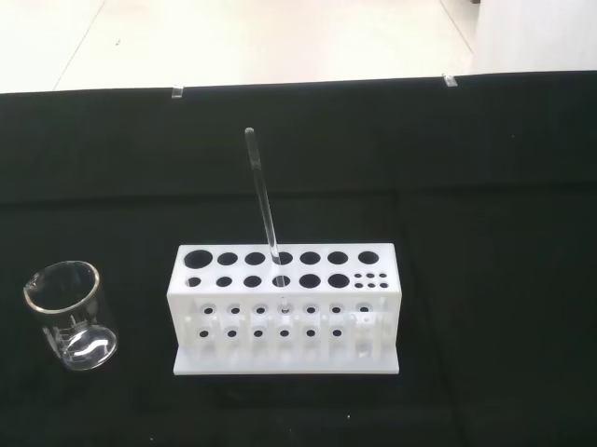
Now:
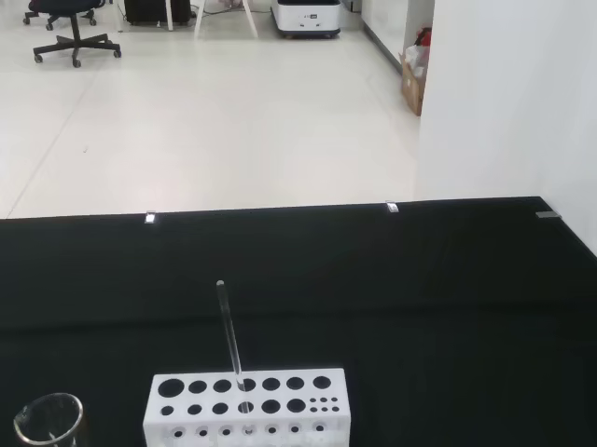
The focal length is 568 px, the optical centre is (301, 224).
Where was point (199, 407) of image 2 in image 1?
[229, 279]
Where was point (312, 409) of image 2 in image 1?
[357, 285]
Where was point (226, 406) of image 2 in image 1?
[259, 279]
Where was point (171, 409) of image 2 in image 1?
[197, 280]
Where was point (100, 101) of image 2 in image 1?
out of view
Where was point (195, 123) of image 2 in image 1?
[231, 12]
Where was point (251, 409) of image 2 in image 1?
[287, 283]
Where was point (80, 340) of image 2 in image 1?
[103, 214]
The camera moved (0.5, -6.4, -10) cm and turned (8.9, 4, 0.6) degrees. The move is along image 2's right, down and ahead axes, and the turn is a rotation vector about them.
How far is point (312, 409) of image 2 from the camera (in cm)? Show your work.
Match in image 1: (357, 285)
Lens distortion: small
With the camera's turn undone = (357, 285) rotated by (-8.9, -4, -0.6) degrees = (319, 376)
Parallax in y = 376 - 409 = -33 px
Pixels from centre = 376 - 224 = 152 px
Depth = (focal length · move down - pixels from centre · move ahead) / parallax = (568 · (-6.4) - 152 · (-10)) / (-33) = (-3635.2 - (-1520)) / (-33) = -2115.2 / (-33) = 64.1 cm
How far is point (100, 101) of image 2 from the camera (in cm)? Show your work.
Match in image 1: out of view, so can't triangulate
Estimated depth ≈ 349.4 cm
